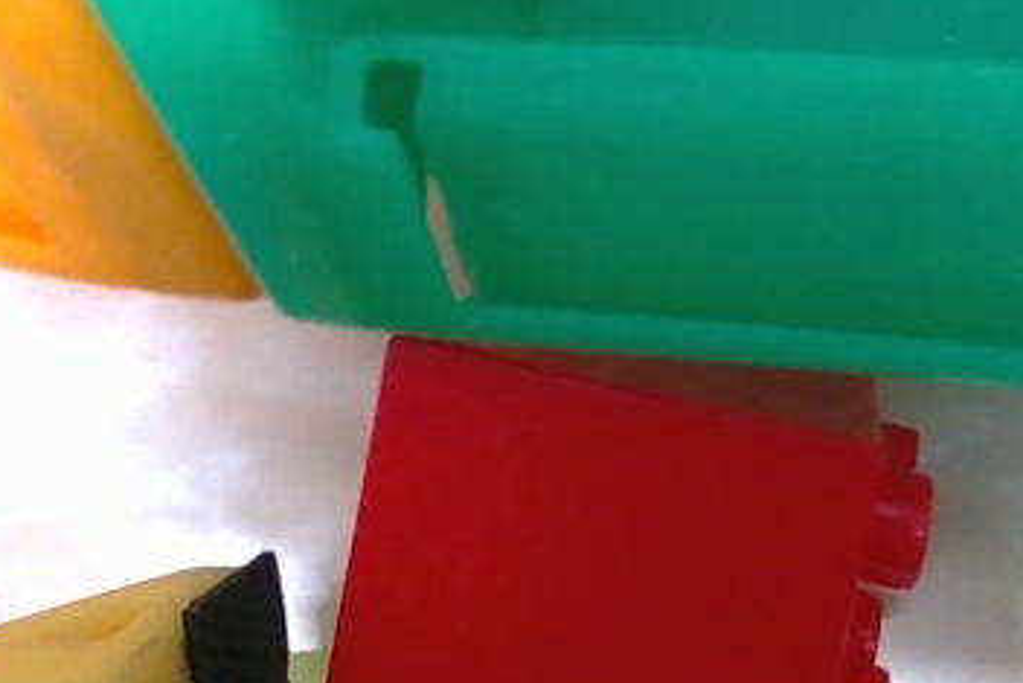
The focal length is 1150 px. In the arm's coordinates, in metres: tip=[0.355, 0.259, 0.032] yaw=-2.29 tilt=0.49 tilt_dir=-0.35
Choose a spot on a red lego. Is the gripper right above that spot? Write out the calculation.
Red lego: pixel (603, 559)
Spot straight below the gripper: (667, 624)
Error right in the picture ≈ -0.003 m
Error up in the picture ≈ 0.008 m
Picture right, in the arm's axes = (cos(yaw), sin(yaw)) = (cos(-2.29), sin(-2.29)) = (-0.659, -0.752)
Picture up, in the arm's axes = (-sin(yaw), cos(yaw)) = (0.752, -0.659)
Move = error right * picture right + error up * picture up = -0.003 * (-0.659, -0.752) + 0.008 * (0.752, -0.659) = (0.008, -0.003) m
Target = tip + move = (0.355, 0.259) + (0.008, -0.003) = (0.363, 0.256) m
Distance to move = sqrt(0.008^2 + (-0.003)^2) = 0.009 m
Lined up (within 0.02 m)? 0.009 < 0.02, so yes
